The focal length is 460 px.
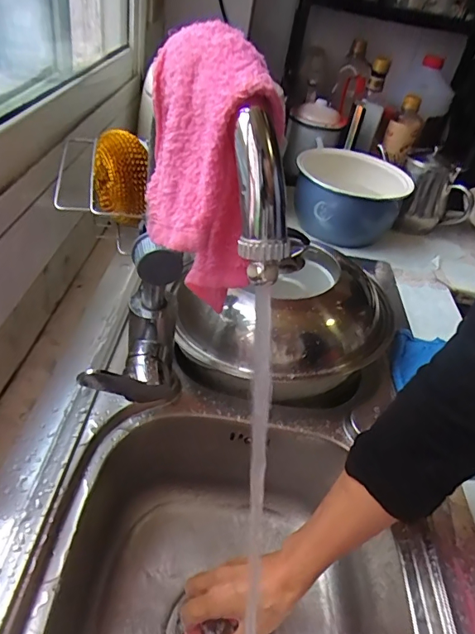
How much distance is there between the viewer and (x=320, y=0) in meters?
0.94

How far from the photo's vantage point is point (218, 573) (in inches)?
18.70

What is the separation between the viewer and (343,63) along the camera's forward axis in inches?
43.54

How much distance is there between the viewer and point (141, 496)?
569 mm

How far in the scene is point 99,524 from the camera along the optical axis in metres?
0.53

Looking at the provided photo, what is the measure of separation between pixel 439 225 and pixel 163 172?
0.81 meters

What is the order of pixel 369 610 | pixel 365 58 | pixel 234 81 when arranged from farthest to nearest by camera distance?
pixel 365 58 → pixel 369 610 → pixel 234 81

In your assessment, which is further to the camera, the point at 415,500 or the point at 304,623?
the point at 304,623

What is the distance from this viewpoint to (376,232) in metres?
0.84

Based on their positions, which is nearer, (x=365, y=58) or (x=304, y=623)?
(x=304, y=623)

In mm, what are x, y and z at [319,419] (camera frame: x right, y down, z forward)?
(97, 121, 547)

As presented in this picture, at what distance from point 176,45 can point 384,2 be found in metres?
0.93

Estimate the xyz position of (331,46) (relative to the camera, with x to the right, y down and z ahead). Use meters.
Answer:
(0.219, -0.629, 1.079)

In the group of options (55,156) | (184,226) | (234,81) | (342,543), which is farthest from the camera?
(55,156)

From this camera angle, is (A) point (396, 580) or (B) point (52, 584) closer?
(B) point (52, 584)

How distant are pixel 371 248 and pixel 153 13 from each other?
2.061 feet

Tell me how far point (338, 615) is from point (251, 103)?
0.53 meters

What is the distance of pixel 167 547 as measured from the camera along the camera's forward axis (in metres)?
0.56

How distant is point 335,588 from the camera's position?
0.53m

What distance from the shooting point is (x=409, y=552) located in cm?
43.4

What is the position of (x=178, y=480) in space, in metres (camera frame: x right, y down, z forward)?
(-0.075, 0.208, 0.589)

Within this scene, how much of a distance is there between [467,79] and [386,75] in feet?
0.89

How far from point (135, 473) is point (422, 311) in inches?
18.91
